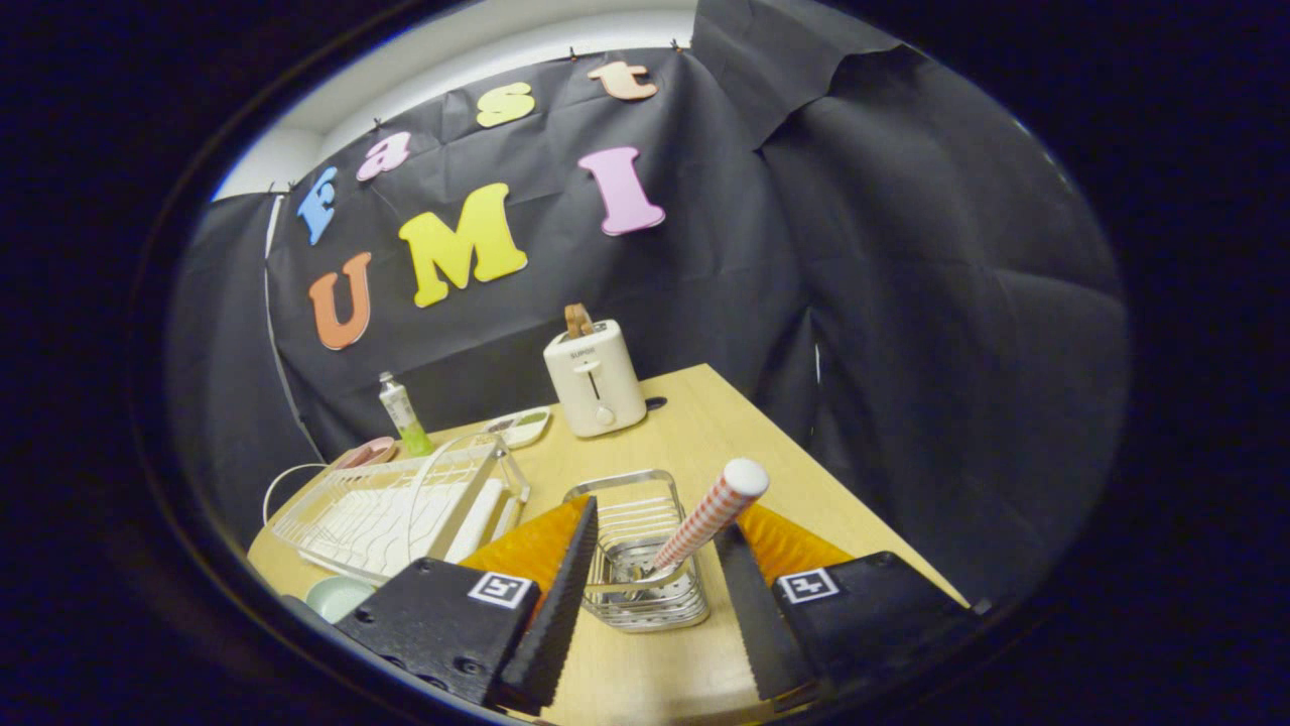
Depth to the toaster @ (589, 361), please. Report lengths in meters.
0.447 meters from the camera.
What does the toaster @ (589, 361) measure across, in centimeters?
12.0 centimeters wide.
